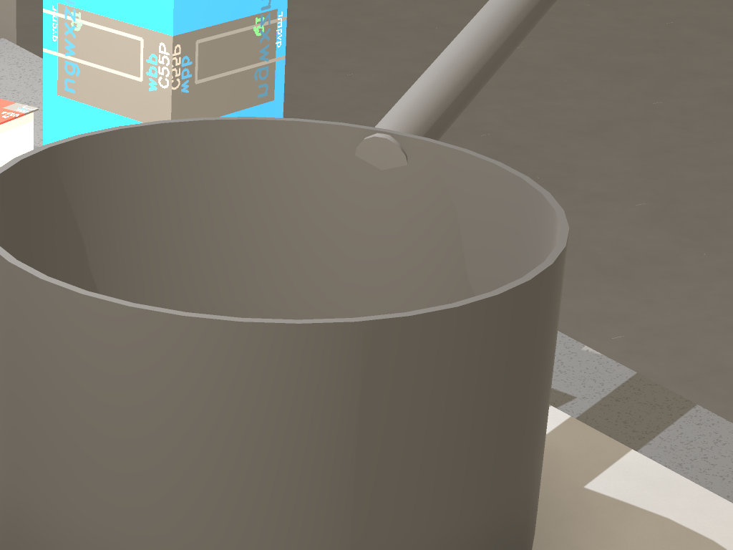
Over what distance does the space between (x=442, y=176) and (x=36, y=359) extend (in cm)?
19.6

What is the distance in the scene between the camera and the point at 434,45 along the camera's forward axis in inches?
153.17

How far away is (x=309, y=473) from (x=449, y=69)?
0.818 feet

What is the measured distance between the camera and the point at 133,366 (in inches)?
29.04

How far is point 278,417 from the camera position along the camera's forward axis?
28.98 inches

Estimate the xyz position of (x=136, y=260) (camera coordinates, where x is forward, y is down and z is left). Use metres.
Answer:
(0.909, -0.005, 0.086)

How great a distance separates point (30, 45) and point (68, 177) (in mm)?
2950

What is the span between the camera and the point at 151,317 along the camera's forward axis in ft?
2.39

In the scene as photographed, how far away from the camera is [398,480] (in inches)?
29.76

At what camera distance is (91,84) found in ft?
3.19

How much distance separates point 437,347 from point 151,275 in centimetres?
20.0

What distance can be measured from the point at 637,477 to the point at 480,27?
0.648ft

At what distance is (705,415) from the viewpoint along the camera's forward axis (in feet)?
3.15

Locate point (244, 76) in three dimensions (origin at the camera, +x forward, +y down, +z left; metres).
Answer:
(0.978, -0.080, 0.049)

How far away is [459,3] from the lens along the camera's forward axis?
4.14m

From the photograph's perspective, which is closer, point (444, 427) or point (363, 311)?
point (444, 427)

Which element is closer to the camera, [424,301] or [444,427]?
[444,427]

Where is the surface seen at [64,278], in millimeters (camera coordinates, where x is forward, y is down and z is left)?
(887, 1, 110)

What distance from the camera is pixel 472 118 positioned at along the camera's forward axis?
139.44 inches
